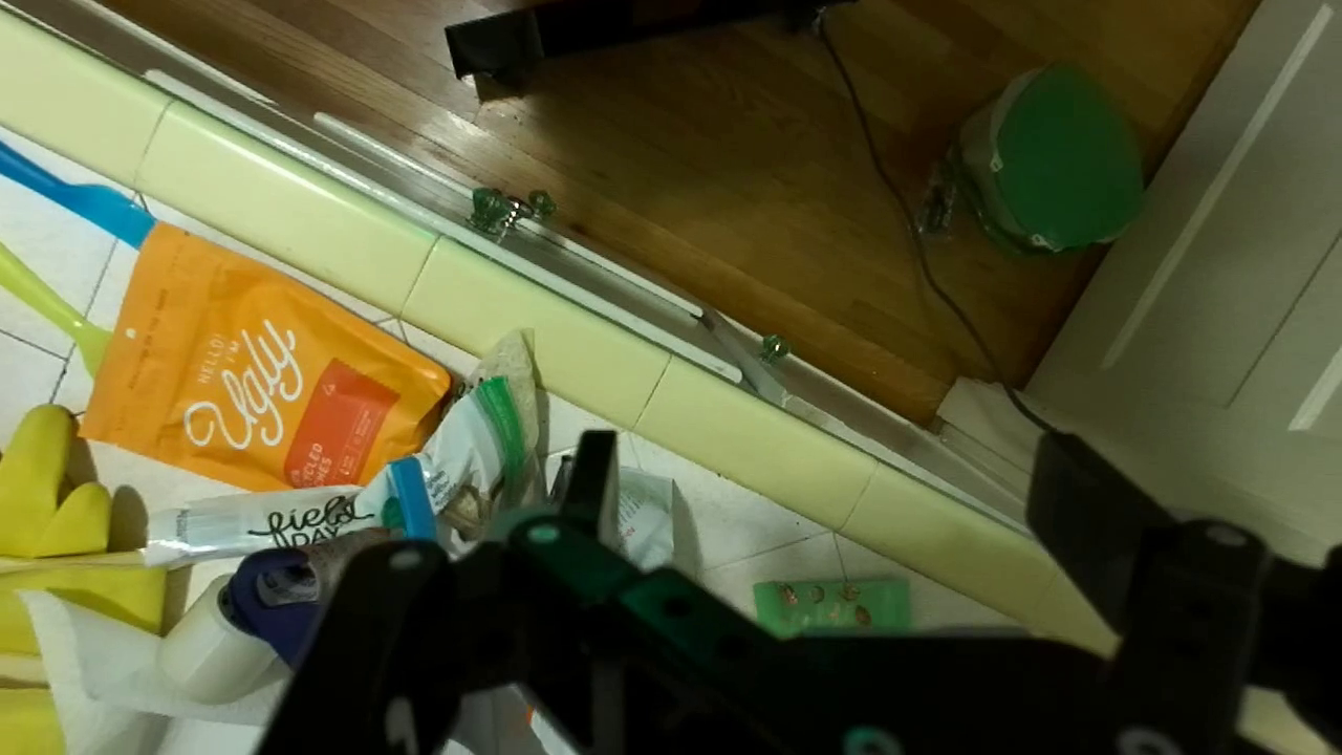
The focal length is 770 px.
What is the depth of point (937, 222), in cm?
138.8
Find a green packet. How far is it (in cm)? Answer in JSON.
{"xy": [832, 605], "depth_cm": 50.7}
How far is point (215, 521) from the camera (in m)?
0.363
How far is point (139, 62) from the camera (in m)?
0.449
